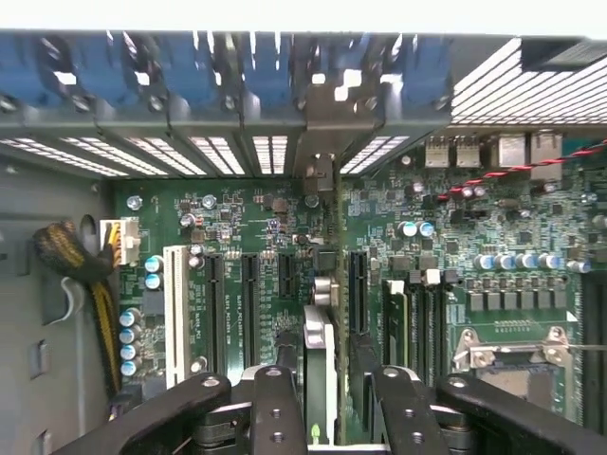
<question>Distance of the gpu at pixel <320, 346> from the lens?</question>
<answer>12.6 cm.</answer>
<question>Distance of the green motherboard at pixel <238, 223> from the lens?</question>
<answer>21.5 cm.</answer>
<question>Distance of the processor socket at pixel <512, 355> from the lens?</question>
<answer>22.3 cm.</answer>
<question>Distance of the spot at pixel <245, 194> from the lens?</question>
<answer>21.5 cm.</answer>
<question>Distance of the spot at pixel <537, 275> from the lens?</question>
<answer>22.6 cm.</answer>
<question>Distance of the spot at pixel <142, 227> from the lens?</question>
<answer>21.1 cm.</answer>
